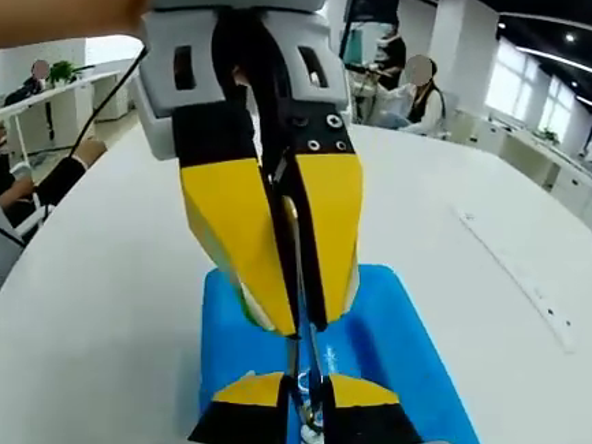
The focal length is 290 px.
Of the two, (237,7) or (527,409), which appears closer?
(237,7)

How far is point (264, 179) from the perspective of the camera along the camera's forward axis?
0.265ft

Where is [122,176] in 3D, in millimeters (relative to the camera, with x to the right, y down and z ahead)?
(-259, -72, 374)

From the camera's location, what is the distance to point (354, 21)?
156.5cm

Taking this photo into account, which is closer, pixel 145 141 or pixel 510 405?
pixel 510 405

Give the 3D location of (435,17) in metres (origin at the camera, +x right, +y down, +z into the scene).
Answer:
(2.118, -3.310, 3.329)

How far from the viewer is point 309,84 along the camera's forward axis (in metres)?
0.10

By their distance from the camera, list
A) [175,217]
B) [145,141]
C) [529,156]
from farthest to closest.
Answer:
1. [529,156]
2. [145,141]
3. [175,217]

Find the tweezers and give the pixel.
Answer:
(313, 339)

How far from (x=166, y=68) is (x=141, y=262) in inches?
7.98

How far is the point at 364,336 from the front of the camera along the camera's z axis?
0.639 feet

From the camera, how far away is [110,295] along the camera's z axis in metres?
0.20

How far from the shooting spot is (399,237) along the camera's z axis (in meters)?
0.32

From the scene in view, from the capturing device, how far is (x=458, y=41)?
290.5 cm

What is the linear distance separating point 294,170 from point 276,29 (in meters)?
0.07

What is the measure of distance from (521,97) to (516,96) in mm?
178

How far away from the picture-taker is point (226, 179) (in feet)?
0.25

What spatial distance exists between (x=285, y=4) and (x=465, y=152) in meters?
0.89
